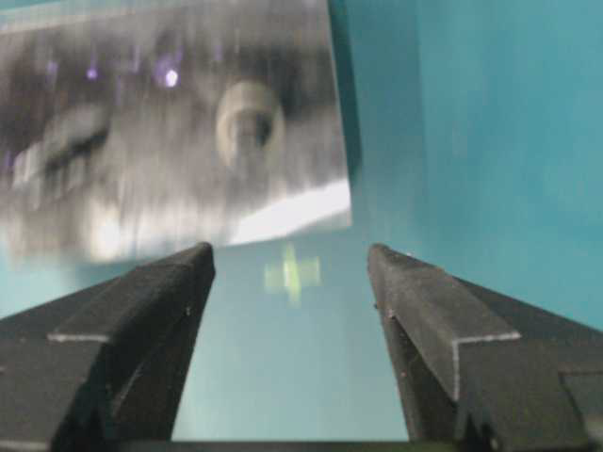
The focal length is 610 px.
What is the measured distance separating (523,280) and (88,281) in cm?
21.5

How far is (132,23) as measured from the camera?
8.91 inches

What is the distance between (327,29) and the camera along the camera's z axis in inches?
9.08

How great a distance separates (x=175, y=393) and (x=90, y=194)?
0.495 feet

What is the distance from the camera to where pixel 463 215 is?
291mm

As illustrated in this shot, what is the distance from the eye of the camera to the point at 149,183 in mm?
252

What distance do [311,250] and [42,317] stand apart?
0.665ft

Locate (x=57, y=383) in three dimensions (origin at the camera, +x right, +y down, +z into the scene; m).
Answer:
(-0.031, 0.019, 0.079)

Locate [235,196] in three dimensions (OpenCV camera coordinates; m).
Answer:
(-0.026, -0.016, 0.256)

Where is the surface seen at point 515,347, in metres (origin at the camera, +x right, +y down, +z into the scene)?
(0.031, 0.016, 0.086)

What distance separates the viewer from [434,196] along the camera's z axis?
28.6 cm

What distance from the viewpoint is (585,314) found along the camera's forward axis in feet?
1.046

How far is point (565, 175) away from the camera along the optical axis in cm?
28.5

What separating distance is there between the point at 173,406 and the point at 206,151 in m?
0.143

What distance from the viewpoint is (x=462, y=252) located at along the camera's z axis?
0.981 ft

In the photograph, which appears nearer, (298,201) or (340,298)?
(298,201)

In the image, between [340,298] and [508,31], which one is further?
[340,298]

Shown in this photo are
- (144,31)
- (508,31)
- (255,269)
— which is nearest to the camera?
(144,31)

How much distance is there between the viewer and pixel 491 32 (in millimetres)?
257

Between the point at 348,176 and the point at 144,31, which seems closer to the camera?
the point at 144,31

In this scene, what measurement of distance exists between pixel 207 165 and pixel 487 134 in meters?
0.126

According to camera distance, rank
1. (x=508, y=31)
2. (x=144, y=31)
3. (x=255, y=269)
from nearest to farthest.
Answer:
(x=144, y=31) → (x=508, y=31) → (x=255, y=269)

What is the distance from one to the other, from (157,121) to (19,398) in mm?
177
